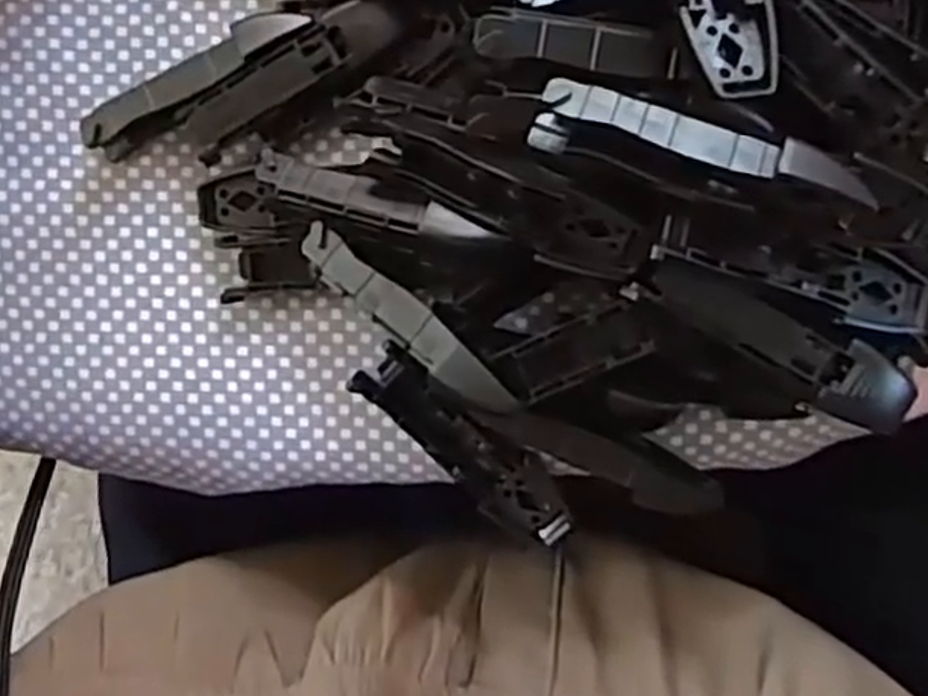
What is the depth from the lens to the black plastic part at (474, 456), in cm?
26.5
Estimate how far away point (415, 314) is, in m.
0.237
